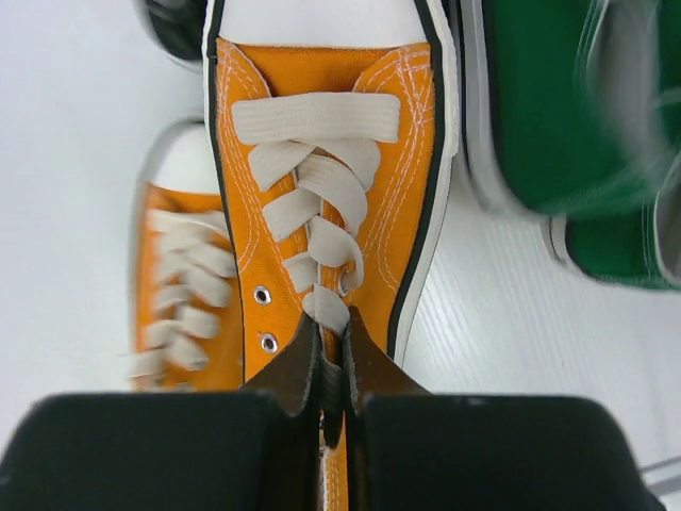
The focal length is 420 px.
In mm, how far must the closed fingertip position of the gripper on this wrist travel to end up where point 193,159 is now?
122

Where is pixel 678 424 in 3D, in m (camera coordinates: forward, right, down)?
(0.266, 0.220, 0.108)

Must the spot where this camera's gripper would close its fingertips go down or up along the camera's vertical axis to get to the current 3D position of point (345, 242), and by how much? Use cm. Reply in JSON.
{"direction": "up", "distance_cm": 2.5}

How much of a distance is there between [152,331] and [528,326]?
0.723ft

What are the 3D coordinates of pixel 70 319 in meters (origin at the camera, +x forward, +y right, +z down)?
(0.273, -0.177, 0.042)

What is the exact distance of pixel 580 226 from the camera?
225mm

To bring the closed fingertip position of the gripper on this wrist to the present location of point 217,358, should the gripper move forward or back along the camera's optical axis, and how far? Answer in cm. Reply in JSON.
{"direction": "forward", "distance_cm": 6.7}

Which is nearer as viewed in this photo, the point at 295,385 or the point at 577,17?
the point at 295,385

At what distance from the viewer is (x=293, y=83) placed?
0.388ft

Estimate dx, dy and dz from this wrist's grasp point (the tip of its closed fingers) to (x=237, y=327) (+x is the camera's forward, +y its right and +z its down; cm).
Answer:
(7.2, -5.2, 1.7)

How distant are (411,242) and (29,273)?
266 millimetres

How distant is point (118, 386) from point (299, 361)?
0.781ft

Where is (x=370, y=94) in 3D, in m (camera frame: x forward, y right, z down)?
(0.113, 0.009, -0.044)

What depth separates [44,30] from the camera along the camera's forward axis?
0.253 metres

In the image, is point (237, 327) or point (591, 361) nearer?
point (237, 327)

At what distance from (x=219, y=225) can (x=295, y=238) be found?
9.9 centimetres

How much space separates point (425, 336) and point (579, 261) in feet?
0.326

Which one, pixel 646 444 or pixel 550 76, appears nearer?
pixel 550 76

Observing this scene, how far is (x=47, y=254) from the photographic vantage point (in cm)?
26.8

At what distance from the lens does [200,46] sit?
0.688ft

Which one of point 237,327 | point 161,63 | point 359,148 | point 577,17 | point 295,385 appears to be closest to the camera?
point 295,385

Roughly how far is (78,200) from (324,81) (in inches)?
8.66

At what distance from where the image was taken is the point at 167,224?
0.716 feet

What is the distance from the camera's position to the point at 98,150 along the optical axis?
0.852 ft

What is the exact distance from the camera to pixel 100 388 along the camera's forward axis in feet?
0.910

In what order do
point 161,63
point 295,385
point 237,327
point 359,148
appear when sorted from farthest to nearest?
point 161,63 → point 237,327 → point 359,148 → point 295,385

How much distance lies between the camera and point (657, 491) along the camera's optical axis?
10.69 inches
